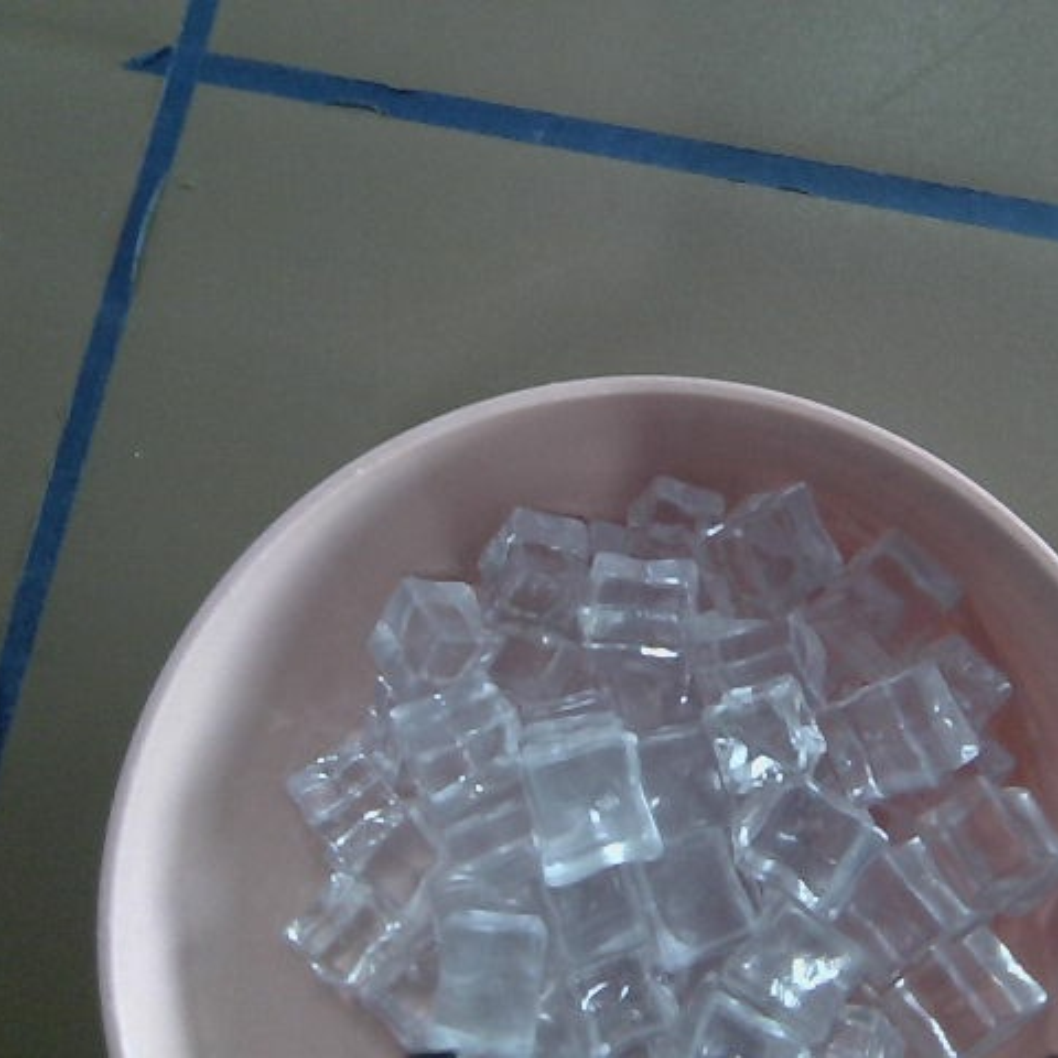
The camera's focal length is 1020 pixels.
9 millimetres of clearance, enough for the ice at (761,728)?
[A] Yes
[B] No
B
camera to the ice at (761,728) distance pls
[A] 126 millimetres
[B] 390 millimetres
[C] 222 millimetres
C
